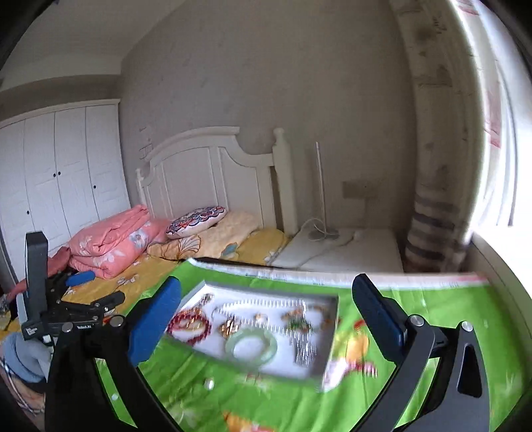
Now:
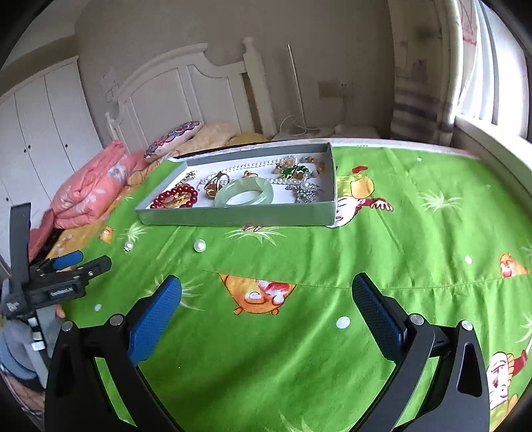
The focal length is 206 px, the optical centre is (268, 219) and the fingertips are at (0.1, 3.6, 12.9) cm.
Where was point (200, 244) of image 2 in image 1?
[209, 383]
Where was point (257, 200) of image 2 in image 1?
[262, 356]
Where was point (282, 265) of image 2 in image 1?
[272, 416]
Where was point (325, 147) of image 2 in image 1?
[333, 298]
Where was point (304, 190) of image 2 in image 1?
[303, 352]
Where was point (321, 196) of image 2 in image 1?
[316, 362]
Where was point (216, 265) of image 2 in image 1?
[220, 402]
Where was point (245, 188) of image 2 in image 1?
[254, 335]
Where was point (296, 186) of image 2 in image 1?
[298, 344]
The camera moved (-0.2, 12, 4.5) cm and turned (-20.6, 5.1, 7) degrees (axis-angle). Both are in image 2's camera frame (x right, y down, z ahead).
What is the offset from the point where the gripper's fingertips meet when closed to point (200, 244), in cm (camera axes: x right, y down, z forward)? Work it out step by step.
Same point in image 1: (209, 383)
Lens distortion: too large to triangulate
Depth by eye: about 21.6 cm
Right of the camera: about -7.5 cm
Down from the camera: about 2.8 cm
From the fingertips = (right, down, depth) - fingertips = (-7.5, 2.8, 21.6) - (0.1, 3.6, 12.9) = (-7.6, -0.8, 8.7) cm
Would closing now pinch that exact spot? no
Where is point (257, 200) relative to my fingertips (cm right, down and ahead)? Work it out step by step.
Same point in image 1: (262, 356)
Lens distortion: too large to triangulate
Depth by eye: about 23.8 cm
Right of the camera = (x - centre x) * depth / focal length = (257 - 268) * 23.8 / 206 = -1.3 cm
Down from the camera = (y - centre y) * depth / focal length = (200 - 219) * 23.8 / 206 = -2.2 cm
From the fingertips = (right, down, depth) - fingertips = (-1.3, -2.2, 23.8) - (0.1, 3.6, 12.9) = (-1.4, -5.8, 10.9) cm
Would closing now pinch that exact spot? no
